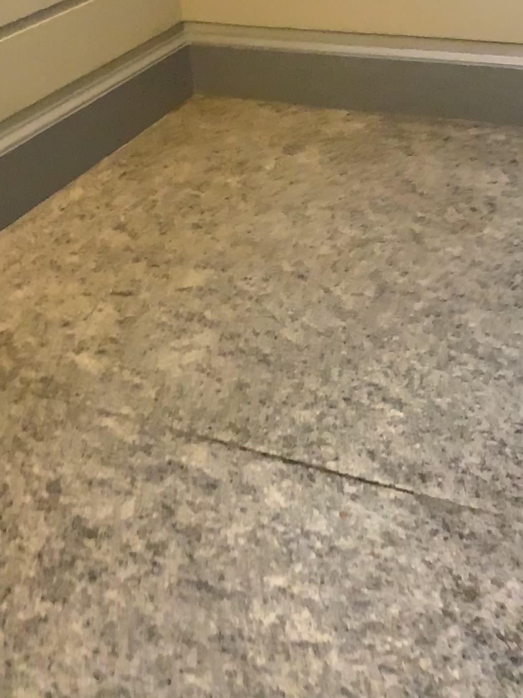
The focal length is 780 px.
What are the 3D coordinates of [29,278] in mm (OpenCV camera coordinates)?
(-818, -248, 2776)

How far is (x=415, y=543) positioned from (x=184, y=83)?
3.09 metres

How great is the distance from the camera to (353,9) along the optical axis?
369cm

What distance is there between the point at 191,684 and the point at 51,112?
8.19ft

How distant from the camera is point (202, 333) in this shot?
2433 millimetres

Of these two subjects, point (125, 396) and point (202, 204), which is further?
point (202, 204)

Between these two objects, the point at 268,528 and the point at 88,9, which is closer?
the point at 268,528

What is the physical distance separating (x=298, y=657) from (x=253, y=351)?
102 cm

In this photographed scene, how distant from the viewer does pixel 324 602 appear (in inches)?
63.3

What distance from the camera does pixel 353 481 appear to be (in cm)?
188

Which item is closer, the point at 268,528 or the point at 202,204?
the point at 268,528

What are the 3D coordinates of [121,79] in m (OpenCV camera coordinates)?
(-0.64, -1.24, 3.65)

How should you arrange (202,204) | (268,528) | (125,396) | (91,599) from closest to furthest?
(91,599) < (268,528) < (125,396) < (202,204)

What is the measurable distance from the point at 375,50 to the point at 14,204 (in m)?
1.83

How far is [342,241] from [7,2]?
59.6 inches

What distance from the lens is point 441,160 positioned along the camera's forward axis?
3.39m

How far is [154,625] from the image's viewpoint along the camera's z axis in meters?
1.59

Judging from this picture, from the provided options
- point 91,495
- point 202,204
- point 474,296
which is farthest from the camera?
point 202,204

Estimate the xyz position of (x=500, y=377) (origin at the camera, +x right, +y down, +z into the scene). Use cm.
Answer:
(67, 8, 217)

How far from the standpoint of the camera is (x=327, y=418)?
2071 mm

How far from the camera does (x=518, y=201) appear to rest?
304cm

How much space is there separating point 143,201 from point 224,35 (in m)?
1.27

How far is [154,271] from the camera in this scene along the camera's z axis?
9.09ft
